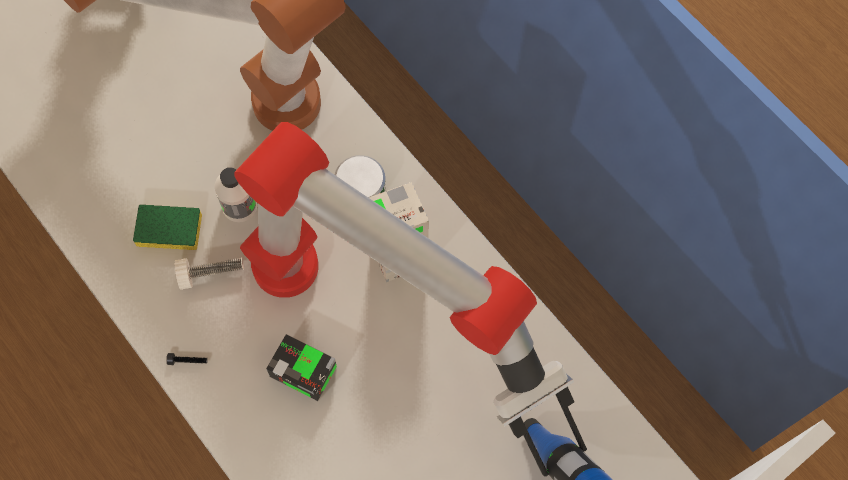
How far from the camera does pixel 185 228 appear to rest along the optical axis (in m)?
1.85

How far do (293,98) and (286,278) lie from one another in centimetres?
30.7

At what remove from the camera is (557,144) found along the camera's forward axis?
7.314 ft

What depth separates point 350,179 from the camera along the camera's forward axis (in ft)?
6.16

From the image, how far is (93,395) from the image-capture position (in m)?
2.40

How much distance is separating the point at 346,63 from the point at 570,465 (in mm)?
1380

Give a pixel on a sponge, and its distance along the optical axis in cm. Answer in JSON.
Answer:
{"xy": [167, 227], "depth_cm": 185.2}

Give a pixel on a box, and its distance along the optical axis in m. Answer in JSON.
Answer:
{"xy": [301, 367], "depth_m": 1.745}

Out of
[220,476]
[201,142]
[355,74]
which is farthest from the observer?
[355,74]

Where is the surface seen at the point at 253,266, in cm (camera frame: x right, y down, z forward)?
(-27.3, 4.2, 182.0)

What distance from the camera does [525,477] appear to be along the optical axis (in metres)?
1.74

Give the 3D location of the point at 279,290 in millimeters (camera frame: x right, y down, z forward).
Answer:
(-230, 80, 1808)

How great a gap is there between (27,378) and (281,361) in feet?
2.99

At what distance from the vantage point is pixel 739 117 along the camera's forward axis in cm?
163.5

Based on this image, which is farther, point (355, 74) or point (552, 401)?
point (355, 74)

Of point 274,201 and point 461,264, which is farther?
point 461,264

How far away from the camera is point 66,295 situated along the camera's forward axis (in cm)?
247.6

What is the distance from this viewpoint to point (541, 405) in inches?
70.07

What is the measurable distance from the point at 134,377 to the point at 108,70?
2.386ft
